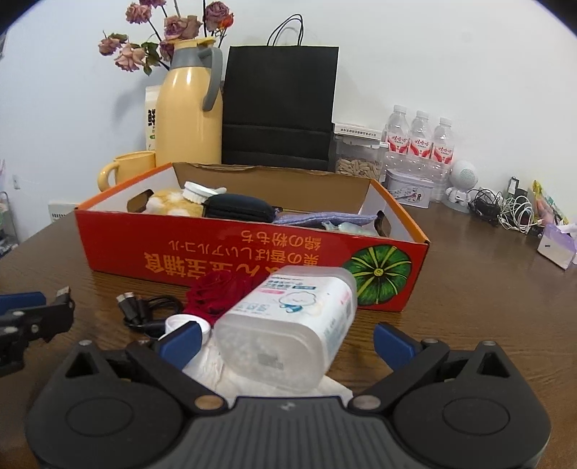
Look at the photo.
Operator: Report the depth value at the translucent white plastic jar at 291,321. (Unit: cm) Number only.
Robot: 12.8
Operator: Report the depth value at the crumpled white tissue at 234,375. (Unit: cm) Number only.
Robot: 14.5
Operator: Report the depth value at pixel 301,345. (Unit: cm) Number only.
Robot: 12.3
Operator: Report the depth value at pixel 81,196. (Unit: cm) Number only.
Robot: 82.2
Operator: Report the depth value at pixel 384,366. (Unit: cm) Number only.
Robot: 17.3
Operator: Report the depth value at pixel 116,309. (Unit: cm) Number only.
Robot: 19.4
